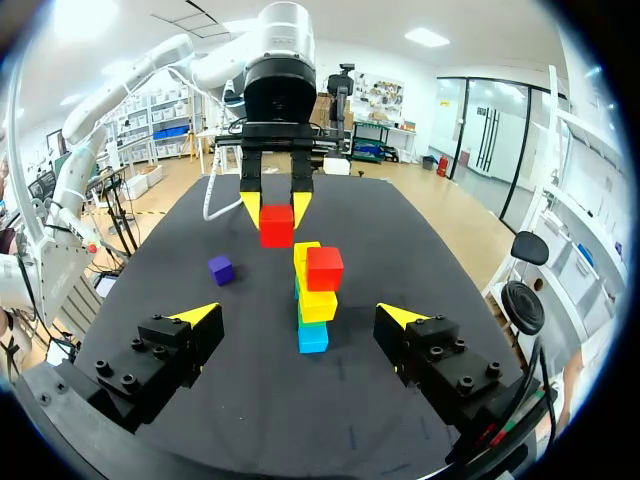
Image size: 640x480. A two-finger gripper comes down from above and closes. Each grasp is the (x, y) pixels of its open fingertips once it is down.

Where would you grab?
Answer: [[288, 270], [350, 270]]

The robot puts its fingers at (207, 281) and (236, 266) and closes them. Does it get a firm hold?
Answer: Yes

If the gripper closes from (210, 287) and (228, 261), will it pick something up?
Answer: Yes

